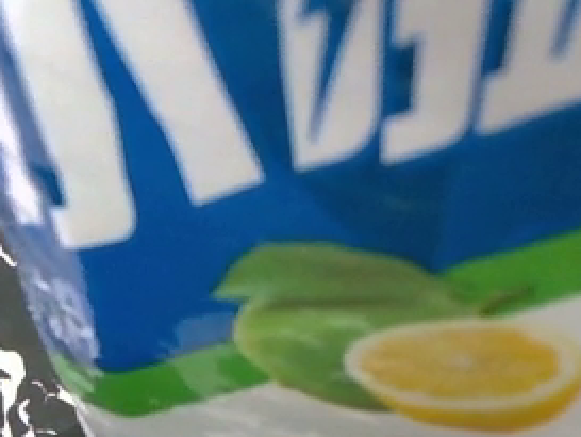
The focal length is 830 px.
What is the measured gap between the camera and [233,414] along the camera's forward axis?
0.069m

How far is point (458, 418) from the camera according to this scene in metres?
0.062

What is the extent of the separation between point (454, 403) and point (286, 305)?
0.049 ft

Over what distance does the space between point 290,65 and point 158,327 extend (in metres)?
0.025

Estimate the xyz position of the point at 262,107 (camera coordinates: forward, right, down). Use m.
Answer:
(0.050, -0.001, -0.007)

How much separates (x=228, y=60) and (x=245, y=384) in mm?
28

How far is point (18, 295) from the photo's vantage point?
1.520 ft

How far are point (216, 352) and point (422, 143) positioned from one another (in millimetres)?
25

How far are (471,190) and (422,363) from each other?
0.050 ft

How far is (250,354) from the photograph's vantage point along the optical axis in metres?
0.063

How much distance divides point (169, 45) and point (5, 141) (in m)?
0.015

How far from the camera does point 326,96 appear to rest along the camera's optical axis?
4.9cm

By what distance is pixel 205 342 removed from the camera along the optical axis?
2.52 inches

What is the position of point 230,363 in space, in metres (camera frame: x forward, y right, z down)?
(0.065, -0.004, 0.011)

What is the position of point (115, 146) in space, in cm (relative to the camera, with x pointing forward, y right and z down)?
(5.4, -1.1, -0.4)

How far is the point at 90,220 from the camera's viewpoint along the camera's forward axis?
0.059m

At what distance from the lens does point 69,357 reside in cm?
7.1

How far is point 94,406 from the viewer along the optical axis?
75mm
